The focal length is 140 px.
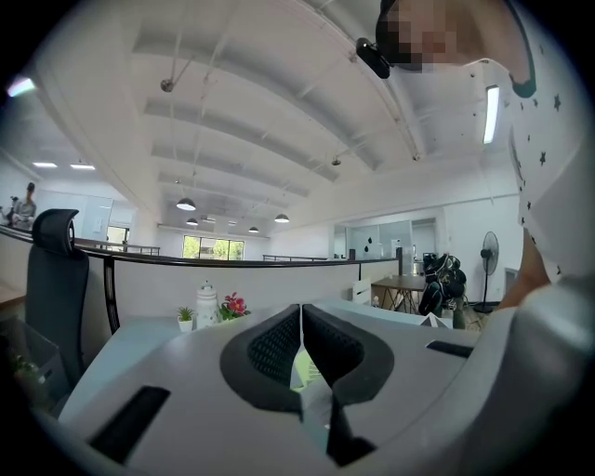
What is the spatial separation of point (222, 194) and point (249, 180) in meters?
1.263

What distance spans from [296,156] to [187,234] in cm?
493.1

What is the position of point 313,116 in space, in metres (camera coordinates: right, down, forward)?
(0.270, -2.179, 2.085)

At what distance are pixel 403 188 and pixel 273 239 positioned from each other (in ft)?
16.456

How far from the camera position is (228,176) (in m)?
4.117

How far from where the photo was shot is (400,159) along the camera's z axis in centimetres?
301.1

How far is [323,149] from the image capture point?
10.733 feet

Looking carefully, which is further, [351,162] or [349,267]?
[351,162]

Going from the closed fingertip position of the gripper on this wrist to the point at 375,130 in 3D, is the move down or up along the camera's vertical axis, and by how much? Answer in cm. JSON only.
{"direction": "up", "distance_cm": 226.5}

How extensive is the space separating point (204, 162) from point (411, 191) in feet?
18.759

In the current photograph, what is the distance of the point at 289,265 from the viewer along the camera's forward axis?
859 mm

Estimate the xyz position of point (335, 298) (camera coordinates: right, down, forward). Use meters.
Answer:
(0.273, 0.472, 0.985)

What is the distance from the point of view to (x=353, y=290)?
43.76 inches

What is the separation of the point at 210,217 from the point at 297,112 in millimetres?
5128

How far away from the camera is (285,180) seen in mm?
4823

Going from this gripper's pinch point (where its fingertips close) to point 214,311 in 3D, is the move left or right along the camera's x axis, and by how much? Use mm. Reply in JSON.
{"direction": "left", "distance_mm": 303}

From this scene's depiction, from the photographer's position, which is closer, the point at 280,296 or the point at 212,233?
the point at 280,296

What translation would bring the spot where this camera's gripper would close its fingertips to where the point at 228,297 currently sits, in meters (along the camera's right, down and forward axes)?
(-0.270, 0.173, 0.355)

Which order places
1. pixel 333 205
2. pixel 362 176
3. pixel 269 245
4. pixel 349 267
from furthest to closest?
pixel 269 245 > pixel 333 205 > pixel 362 176 > pixel 349 267

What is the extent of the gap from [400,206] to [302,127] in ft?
10.186

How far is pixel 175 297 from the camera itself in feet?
1.502

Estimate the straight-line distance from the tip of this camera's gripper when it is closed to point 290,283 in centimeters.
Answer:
76.9

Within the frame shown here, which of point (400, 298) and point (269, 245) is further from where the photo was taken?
point (269, 245)

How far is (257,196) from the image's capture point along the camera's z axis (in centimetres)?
553.4

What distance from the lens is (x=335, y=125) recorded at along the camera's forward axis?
241.0 centimetres

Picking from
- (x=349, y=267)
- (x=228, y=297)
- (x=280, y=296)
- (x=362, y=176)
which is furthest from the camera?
(x=362, y=176)

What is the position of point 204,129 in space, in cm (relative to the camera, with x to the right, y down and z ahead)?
(-213.3, -240.6, 233.9)
